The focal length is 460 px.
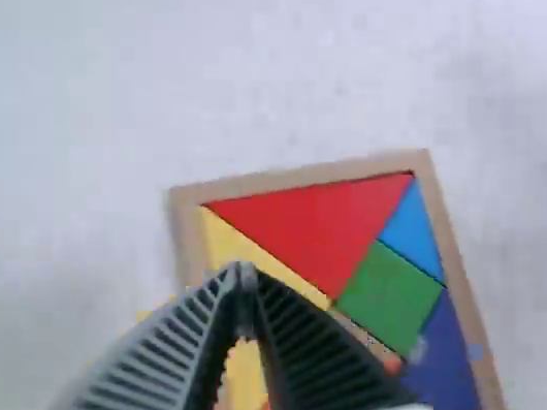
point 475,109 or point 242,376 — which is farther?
point 475,109

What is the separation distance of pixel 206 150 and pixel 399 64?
10.3 centimetres

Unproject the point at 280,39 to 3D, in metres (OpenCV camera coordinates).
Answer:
(0.003, -0.081, 0.228)

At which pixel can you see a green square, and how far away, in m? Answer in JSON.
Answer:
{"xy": [389, 296], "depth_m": 0.193}

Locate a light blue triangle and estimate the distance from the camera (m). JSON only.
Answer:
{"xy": [413, 230], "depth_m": 0.200}

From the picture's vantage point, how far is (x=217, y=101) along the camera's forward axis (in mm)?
220

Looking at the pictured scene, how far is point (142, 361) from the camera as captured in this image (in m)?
0.092

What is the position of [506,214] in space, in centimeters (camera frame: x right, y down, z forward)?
(10.5, 0.4, 21.2)

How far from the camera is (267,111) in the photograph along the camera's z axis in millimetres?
220

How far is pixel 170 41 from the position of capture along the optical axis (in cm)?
22.6

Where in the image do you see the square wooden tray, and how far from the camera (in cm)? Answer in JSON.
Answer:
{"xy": [299, 174], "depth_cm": 20.4}

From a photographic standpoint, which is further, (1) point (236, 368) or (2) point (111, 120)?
(2) point (111, 120)

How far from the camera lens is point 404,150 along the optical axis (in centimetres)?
21.7

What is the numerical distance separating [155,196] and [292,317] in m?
0.121

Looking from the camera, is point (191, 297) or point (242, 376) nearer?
point (191, 297)

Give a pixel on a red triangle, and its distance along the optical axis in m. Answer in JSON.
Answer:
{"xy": [322, 224], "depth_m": 0.199}

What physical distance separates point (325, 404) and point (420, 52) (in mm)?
194

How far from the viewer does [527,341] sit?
200 mm

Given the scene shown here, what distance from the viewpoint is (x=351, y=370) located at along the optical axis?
0.090 metres

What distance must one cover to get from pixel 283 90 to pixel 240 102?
0.070 ft

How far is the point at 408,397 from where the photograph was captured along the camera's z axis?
0.084m
